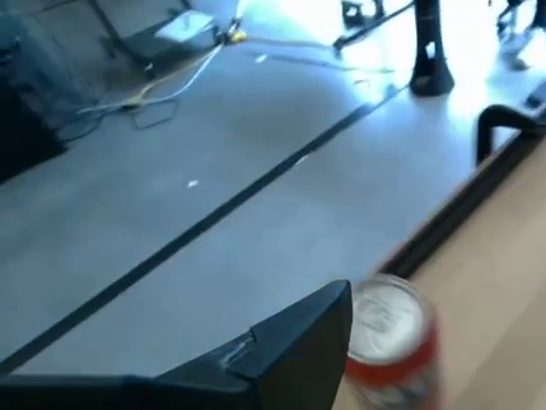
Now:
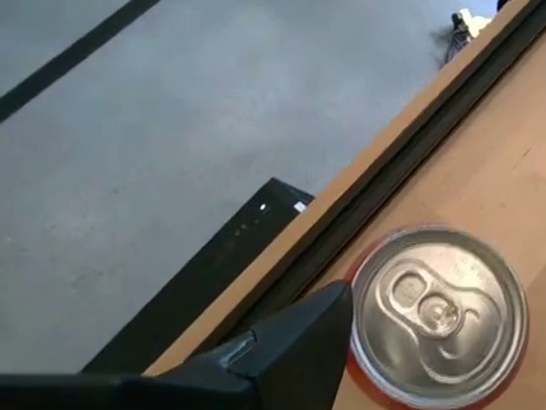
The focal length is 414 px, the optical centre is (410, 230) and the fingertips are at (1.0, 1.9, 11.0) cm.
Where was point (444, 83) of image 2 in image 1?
[434, 213]
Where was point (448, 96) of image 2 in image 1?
[435, 223]
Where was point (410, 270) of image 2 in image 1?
[372, 300]
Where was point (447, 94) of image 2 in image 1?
[435, 221]
